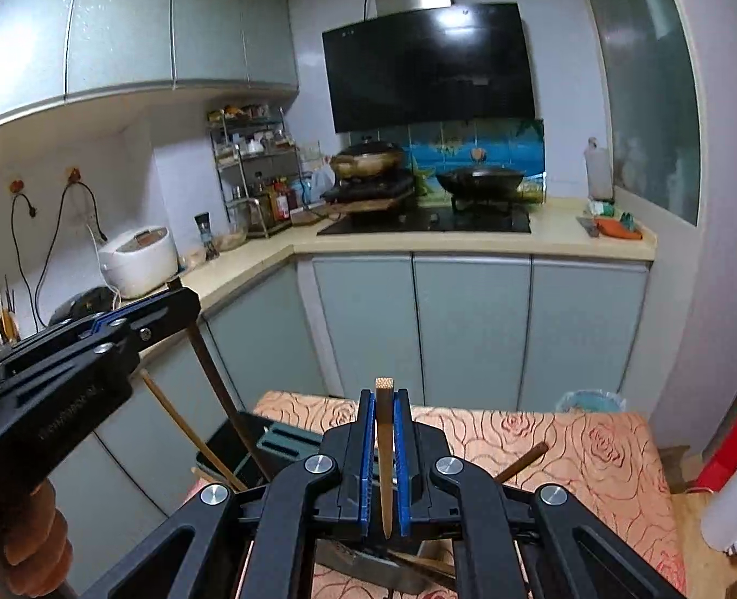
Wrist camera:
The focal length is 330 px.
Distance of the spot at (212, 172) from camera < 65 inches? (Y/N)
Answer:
Y
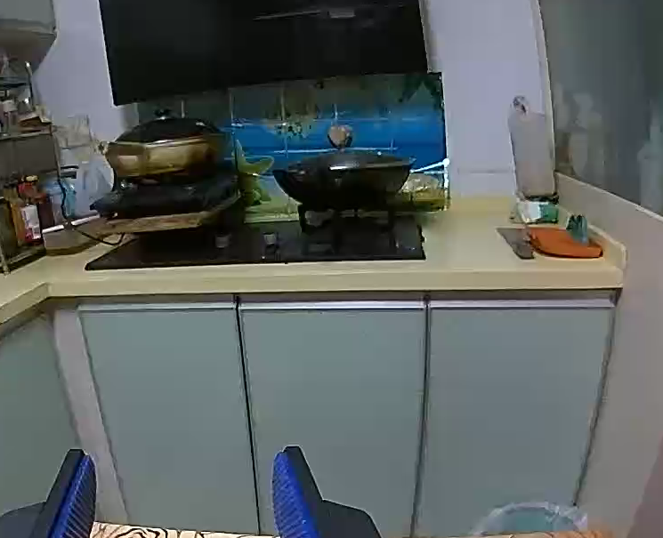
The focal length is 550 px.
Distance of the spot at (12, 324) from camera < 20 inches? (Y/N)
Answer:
N
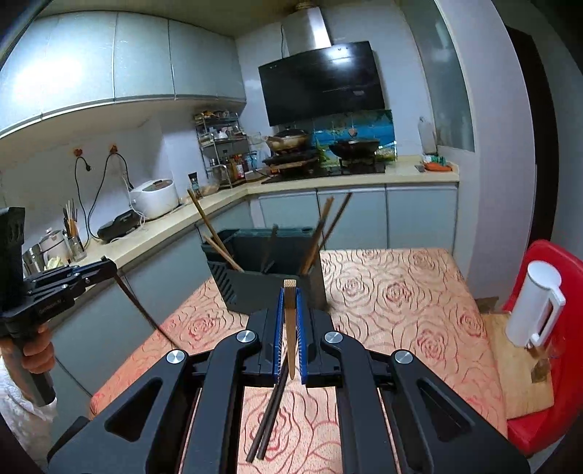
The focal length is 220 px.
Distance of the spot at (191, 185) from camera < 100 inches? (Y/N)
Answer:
Y
